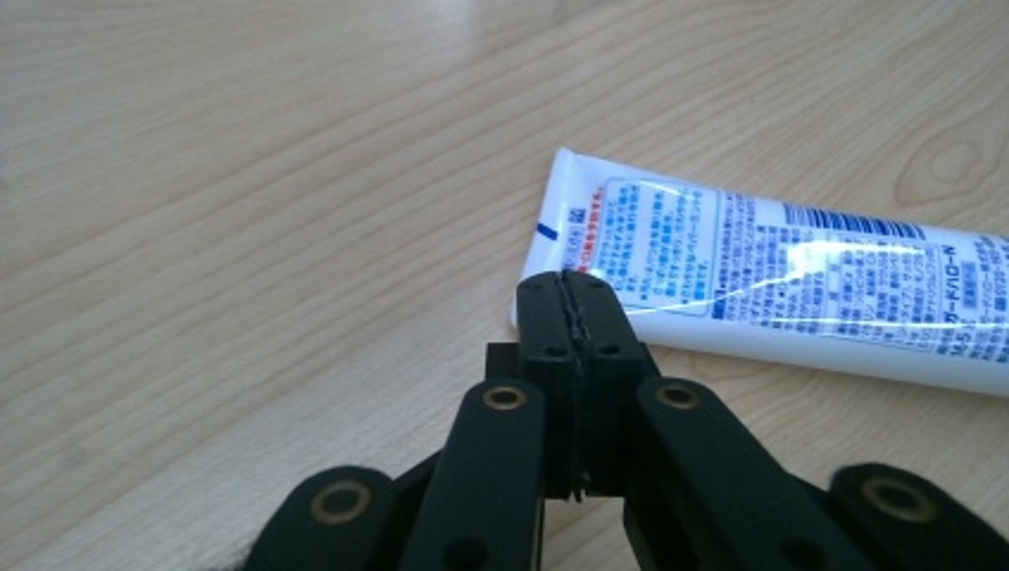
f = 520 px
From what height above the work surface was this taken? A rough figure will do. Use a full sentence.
The camera is 0.14 metres above the work surface.
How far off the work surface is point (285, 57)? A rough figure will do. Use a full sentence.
Point (285, 57) is 0.00 metres above the work surface.
